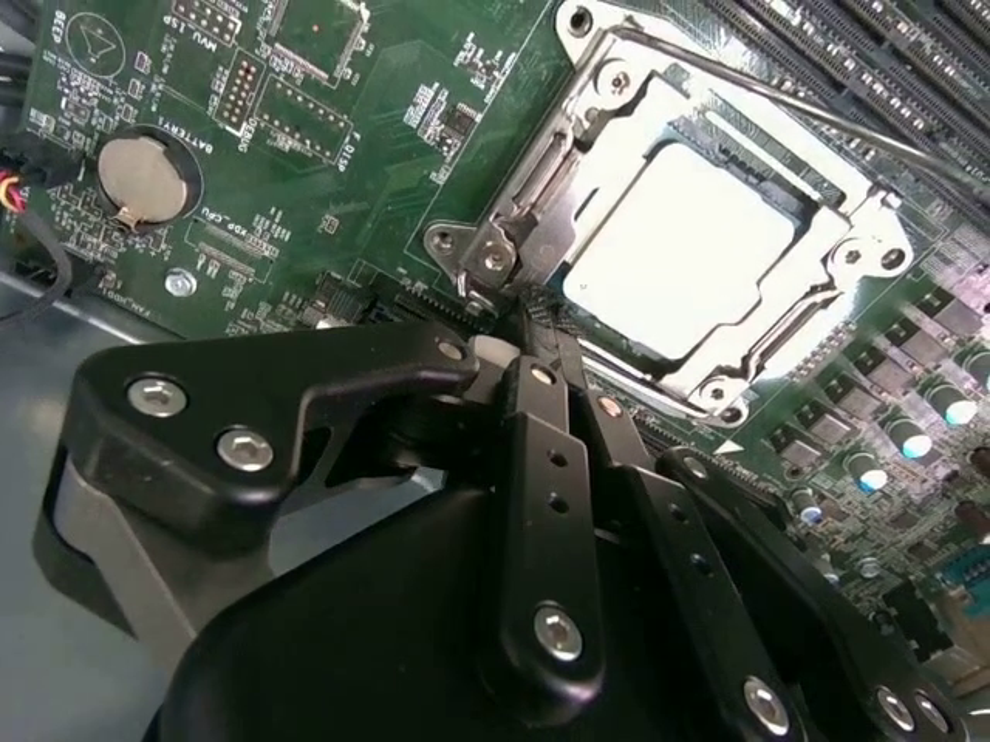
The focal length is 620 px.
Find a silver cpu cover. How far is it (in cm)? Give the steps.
Pixel: (720, 282)
Opposite edges: (595, 371), (757, 97)
Size in pixels = √((757 − 595)² + (371 − 97)²) = 318 px
Real size ≈ 7.3 cm
Distance from the camera = focal length × real size ÷ size in pixels = 620 × 7.3 ÷ 318 = 14.2 cm
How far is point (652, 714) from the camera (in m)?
0.066
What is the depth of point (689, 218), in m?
0.136
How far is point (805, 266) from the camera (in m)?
0.143
